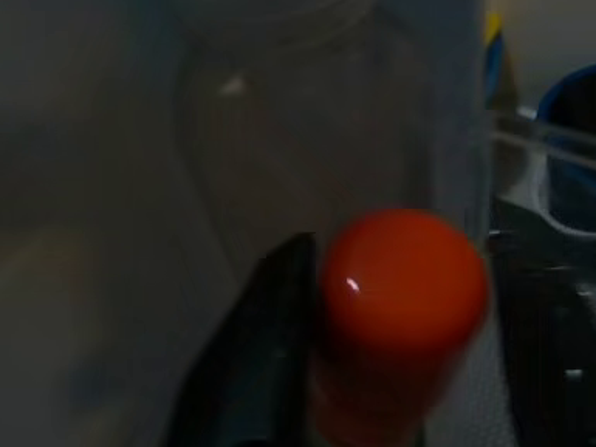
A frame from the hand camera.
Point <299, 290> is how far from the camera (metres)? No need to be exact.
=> about 0.09 m
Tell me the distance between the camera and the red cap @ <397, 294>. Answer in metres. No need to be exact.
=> about 0.09 m
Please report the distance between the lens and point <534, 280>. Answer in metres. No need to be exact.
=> about 0.09 m
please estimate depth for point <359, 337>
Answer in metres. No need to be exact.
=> about 0.09 m
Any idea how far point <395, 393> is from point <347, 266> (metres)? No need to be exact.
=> about 0.02 m
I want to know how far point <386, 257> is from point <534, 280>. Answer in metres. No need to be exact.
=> about 0.02 m
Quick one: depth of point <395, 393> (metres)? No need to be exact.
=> about 0.09 m
